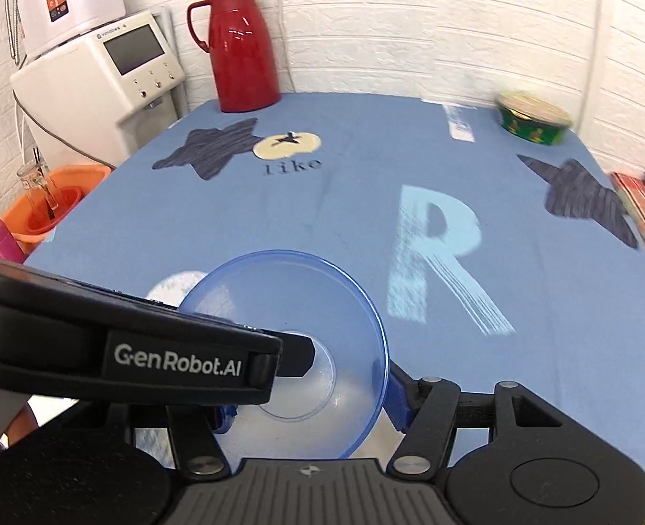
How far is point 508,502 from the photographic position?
0.041m

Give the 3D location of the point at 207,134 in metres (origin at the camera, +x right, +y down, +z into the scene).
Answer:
(-0.214, -0.243, 0.608)

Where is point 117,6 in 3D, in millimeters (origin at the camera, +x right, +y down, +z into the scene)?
(-465, -601, 547)

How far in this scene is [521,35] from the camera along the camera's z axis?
510 mm

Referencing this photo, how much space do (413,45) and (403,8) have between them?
83 mm

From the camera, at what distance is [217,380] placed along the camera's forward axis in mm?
70

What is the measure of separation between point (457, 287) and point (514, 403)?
0.790 feet

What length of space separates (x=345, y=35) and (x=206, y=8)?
1.081 feet

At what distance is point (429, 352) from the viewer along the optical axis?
263mm

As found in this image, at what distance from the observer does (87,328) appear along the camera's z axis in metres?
0.052

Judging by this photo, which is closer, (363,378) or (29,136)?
(363,378)

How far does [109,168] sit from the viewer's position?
0.721 m

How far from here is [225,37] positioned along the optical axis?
0.585 metres

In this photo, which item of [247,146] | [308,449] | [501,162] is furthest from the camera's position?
[247,146]

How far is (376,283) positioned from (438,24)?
0.580 meters

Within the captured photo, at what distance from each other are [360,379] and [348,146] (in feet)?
1.494

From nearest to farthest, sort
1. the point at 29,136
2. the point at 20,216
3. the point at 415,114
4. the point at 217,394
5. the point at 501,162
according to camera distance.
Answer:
the point at 217,394 < the point at 501,162 < the point at 415,114 < the point at 20,216 < the point at 29,136

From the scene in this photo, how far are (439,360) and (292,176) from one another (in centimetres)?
31.0

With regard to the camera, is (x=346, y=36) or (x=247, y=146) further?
(x=346, y=36)

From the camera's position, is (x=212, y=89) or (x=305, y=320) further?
(x=212, y=89)

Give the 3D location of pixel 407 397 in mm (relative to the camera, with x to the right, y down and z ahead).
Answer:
(24, 37, 91)

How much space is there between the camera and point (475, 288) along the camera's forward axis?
1.000 feet

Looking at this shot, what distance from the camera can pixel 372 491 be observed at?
0.048 metres
